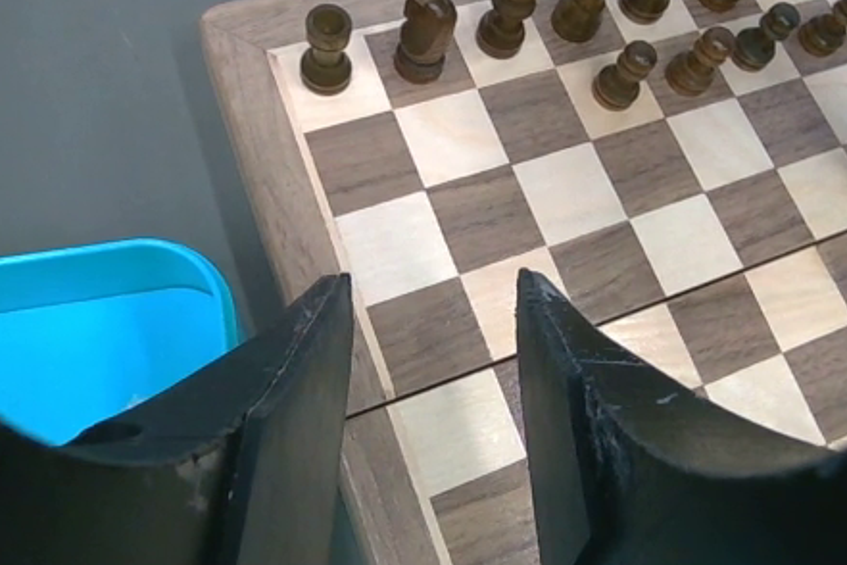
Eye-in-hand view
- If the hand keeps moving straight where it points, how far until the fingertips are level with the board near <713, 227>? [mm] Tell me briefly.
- 73 mm more.
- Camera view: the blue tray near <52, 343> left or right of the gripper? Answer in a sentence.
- That's left.
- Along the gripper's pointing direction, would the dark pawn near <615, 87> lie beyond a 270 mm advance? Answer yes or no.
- no
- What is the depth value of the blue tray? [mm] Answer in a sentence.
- The depth is 230 mm.
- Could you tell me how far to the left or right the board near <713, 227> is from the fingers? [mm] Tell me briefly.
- Should be 95 mm to the right.
